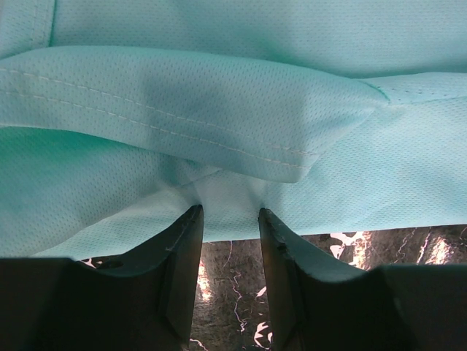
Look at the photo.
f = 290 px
### distance gripper fingertips→the fabric at column 166, row 106?
approx 2.8 in

